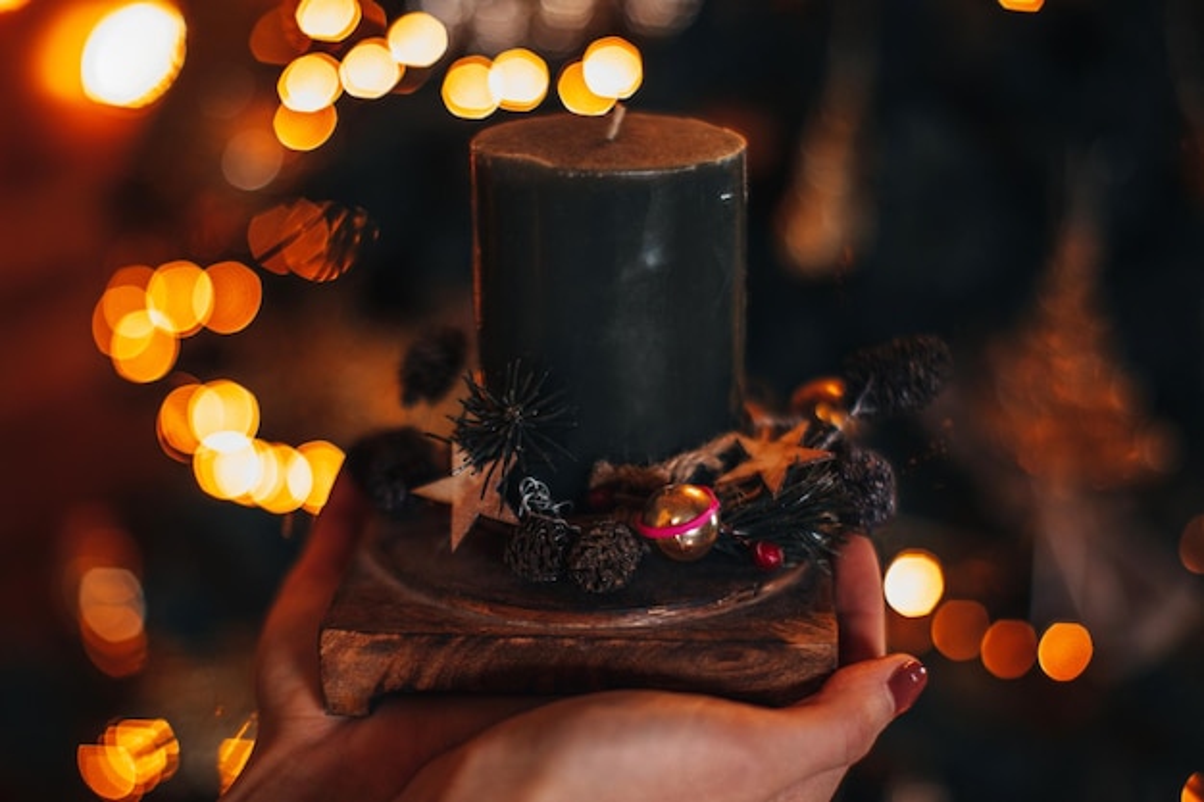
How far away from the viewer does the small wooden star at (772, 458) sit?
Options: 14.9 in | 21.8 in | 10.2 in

21.8 in

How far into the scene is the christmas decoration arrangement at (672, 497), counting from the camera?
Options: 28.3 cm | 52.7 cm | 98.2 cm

52.7 cm

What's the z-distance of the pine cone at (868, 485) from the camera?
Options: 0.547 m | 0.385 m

0.547 m

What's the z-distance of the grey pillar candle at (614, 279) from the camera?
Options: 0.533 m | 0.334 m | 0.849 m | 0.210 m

0.533 m

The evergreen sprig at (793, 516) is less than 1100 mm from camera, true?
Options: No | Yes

Yes

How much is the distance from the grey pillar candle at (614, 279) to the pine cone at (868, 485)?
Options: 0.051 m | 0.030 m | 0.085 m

0.085 m

